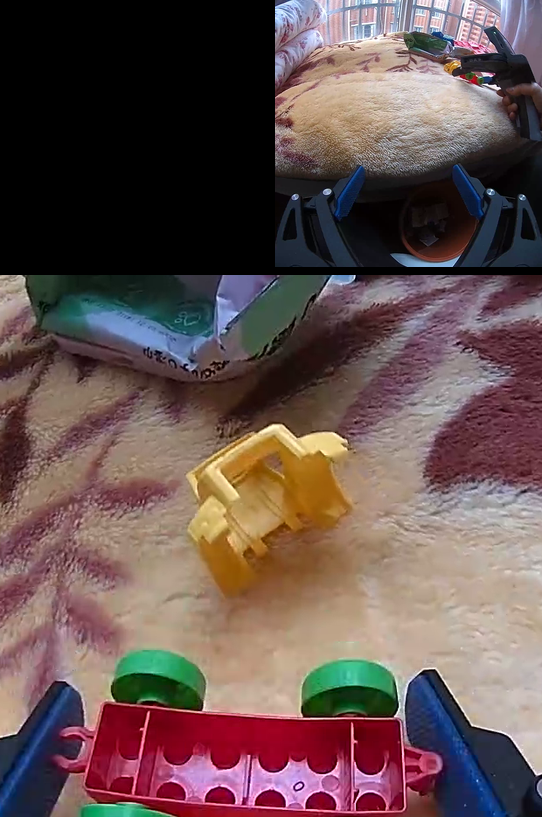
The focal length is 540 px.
the red toy chassis @ (250,771) depth (from camera) (millimetres) = 94
depth at the yellow toy cab @ (268,504) (millimetres) = 142
distance from camera to the surface at (55,693) (millimetres) = 102
viewer distance to the surface at (185,574) (millimetres) = 156
the surface at (244,687) depth estimate (millimetres) = 130
the surface at (322,313) distance to camera (millimetres) = 200
sensor-to-surface at (455,711) distance (millimetres) = 97
the surface at (211,367) depth (from camera) (millimetres) = 173
